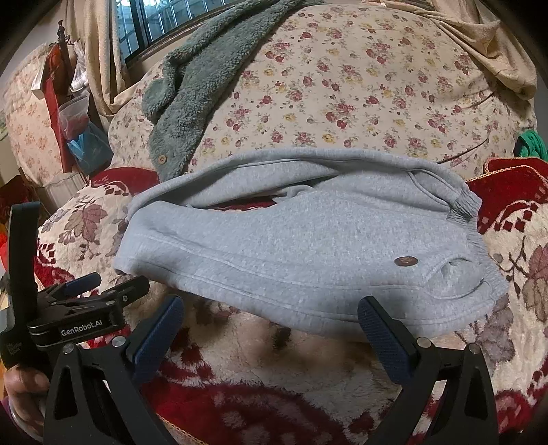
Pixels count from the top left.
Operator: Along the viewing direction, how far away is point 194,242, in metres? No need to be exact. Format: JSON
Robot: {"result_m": 0.31}
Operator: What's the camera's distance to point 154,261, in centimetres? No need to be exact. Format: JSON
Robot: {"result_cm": 23}
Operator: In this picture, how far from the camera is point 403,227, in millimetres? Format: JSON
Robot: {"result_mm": 246}
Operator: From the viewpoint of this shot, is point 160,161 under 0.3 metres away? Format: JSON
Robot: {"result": false}
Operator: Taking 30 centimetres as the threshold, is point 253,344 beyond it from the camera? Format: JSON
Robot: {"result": false}
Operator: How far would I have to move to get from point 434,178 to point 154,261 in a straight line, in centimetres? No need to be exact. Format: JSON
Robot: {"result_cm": 45}
